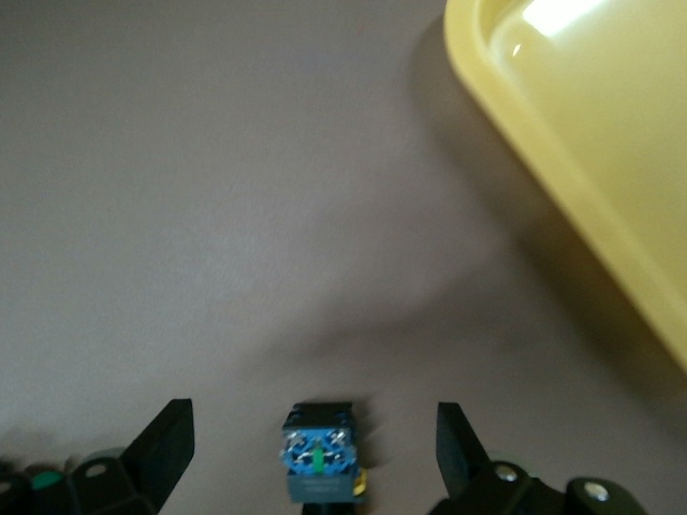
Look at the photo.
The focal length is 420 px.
What's the range from the camera to pixel x=146, y=259? Answer: 22.7 cm
Which is more close to camera, the blue-based button at pixel x=320, y=467 or pixel x=217, y=421? Answer: The blue-based button at pixel x=320, y=467
Pixel x=342, y=121 is how far from the blue-based button at pixel x=320, y=467? Answer: 17.1 cm
What's the camera depth reading for pixel x=30, y=381? Answer: 24.1 cm
Can you measure pixel x=306, y=207 to pixel x=30, y=381? Answer: 19.4 cm
Distance from camera to pixel x=501, y=289: does it exceed 9 cm? Write 1 for yes and 0 for no. Answer: 1
Distance, pixel x=649, y=237 to pixel x=146, y=259? Answer: 25.9 cm
From this vantage point, how far off is pixel x=649, y=237? Answer: 20.0 cm
